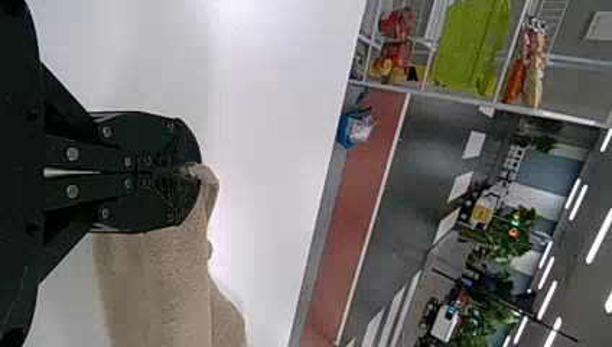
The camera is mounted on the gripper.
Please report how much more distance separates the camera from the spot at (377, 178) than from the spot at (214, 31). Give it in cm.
261.1 cm
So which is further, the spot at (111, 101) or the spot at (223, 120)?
the spot at (223, 120)
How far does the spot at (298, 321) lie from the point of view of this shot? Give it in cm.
255.6 cm
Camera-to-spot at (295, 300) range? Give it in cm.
64.8 cm
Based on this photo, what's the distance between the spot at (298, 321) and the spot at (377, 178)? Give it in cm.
143.1 cm
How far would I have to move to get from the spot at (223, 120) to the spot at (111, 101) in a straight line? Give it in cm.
12.3 cm
